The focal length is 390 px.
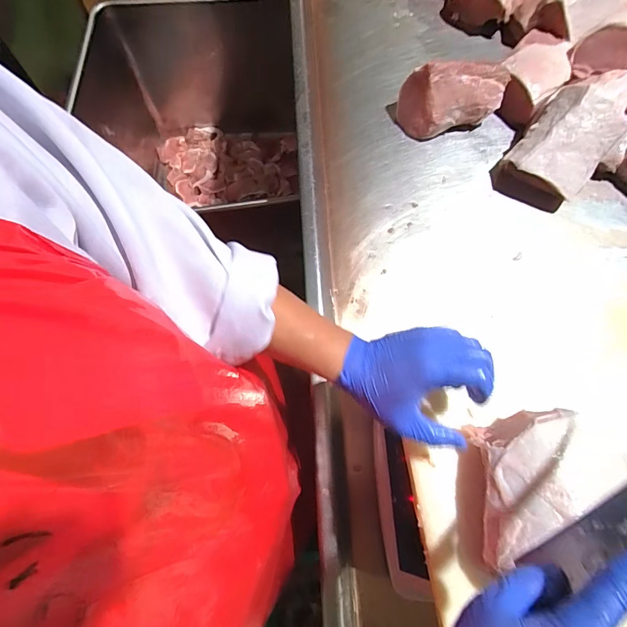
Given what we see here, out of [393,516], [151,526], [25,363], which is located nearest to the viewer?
[25,363]

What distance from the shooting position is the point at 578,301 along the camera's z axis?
61.5cm

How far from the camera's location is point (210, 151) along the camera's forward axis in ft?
4.793

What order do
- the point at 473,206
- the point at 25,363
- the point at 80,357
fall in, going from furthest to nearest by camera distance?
the point at 473,206, the point at 80,357, the point at 25,363

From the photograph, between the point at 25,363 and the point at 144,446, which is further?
the point at 144,446

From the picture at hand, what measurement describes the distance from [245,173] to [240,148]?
0.413 feet

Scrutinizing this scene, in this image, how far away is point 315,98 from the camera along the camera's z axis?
78.0 centimetres

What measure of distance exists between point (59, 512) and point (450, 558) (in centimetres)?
33.4

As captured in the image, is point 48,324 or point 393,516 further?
point 393,516

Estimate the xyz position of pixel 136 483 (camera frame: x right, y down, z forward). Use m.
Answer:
(-0.093, 0.090, 0.206)

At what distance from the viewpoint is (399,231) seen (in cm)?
66.7

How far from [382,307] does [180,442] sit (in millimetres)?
446

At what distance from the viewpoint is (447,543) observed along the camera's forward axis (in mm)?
365

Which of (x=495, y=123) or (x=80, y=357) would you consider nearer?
(x=80, y=357)

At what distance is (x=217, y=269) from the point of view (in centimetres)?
34.1

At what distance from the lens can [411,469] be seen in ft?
1.259

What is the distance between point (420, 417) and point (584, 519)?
128mm

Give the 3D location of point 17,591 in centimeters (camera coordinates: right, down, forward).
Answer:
(-11.1, 10.4, 14.6)

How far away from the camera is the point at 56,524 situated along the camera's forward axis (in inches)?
6.50

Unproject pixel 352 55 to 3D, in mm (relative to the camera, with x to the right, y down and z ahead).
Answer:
(81, -529, 801)

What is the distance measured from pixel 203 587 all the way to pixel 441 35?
38.62 inches

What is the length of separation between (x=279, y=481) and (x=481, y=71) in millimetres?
717

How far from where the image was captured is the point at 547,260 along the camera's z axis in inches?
25.40
